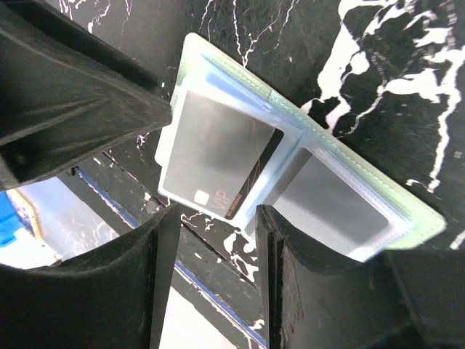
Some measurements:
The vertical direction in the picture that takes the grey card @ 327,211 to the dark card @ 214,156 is up.
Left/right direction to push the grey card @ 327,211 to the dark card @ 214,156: left.
